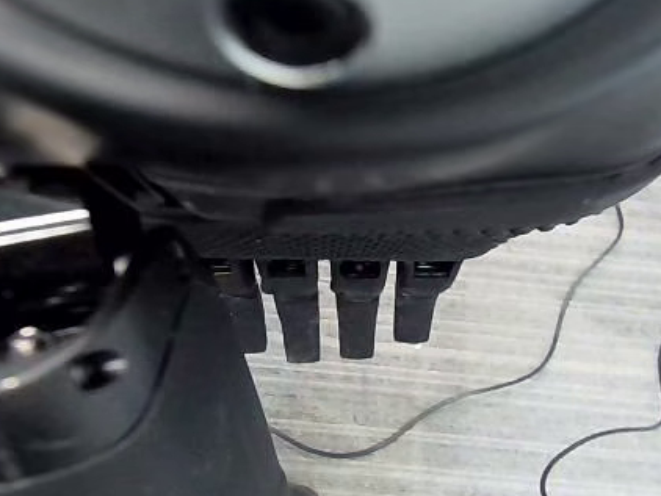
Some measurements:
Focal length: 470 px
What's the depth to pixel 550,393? The camera is 60.4 centimetres from pixel 550,393.
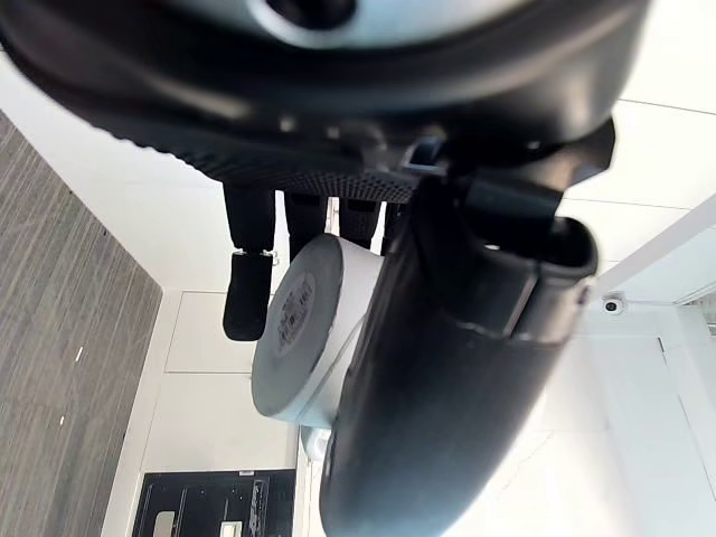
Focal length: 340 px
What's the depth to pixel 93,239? The camera is 133.2 centimetres from pixel 93,239.
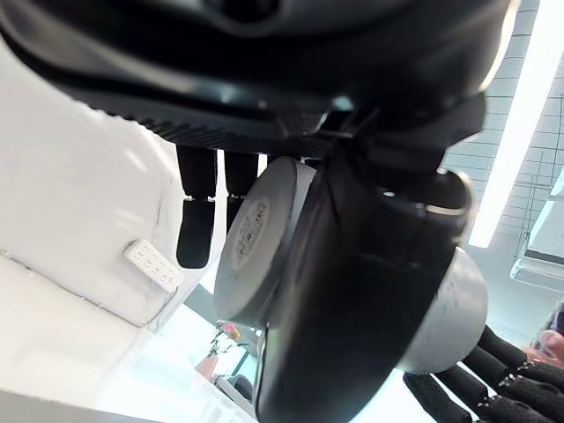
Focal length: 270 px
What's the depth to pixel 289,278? The camera is 6.8 centimetres from pixel 289,278.
